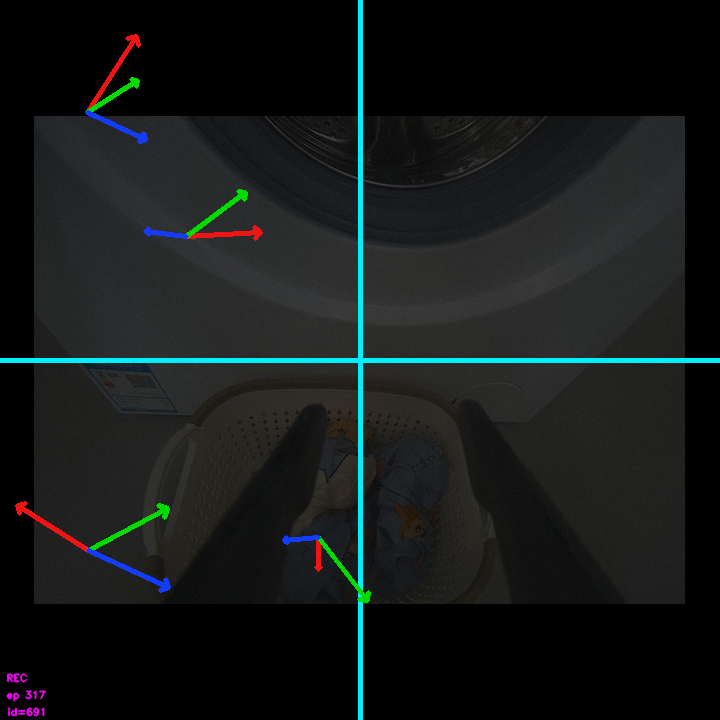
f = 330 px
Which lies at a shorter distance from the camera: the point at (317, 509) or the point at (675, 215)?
the point at (675, 215)

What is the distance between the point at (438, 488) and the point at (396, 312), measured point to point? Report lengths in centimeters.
17.5 cm

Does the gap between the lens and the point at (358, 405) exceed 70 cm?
no

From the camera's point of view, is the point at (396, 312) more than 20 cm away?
yes

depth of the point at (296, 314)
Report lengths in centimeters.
27.7 cm

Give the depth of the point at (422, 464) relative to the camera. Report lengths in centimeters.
31.4 cm

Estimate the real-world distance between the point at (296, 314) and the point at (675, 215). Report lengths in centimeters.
29.0 cm

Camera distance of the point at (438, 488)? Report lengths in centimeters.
31.8 cm

